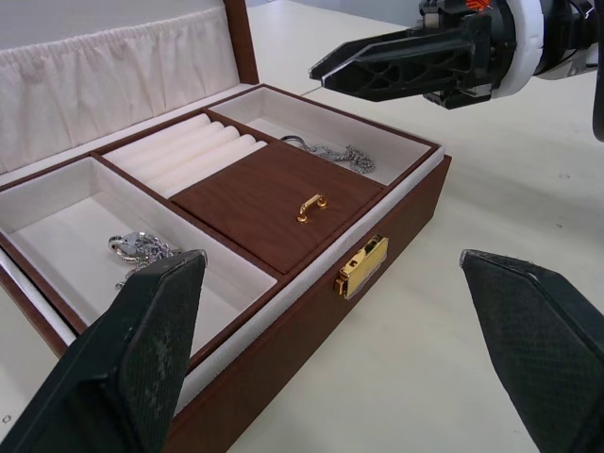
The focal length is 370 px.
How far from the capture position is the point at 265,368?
14.3 cm

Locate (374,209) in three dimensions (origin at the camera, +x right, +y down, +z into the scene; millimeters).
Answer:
(35, -7, 184)

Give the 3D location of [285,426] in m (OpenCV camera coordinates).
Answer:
(-0.008, 0.087, 0.160)

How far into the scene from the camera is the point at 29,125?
8.55 inches

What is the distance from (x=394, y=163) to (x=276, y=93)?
11.2cm

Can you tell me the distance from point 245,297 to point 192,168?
0.092 meters

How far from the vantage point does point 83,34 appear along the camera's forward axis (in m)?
0.228

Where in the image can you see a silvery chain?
(142, 247)

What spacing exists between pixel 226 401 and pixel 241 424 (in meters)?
0.025

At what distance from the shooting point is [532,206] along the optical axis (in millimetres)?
280

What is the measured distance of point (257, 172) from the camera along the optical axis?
207 mm

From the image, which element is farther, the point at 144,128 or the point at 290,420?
the point at 144,128

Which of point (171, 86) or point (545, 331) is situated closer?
point (545, 331)

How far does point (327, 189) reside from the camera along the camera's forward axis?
0.638 ft

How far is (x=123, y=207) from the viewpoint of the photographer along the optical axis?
213mm

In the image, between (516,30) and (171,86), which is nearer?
(516,30)

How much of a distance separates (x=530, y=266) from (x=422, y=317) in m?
0.135

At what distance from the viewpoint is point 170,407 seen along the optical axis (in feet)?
0.241

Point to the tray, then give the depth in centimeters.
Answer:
(284, 193), 19.1 centimeters
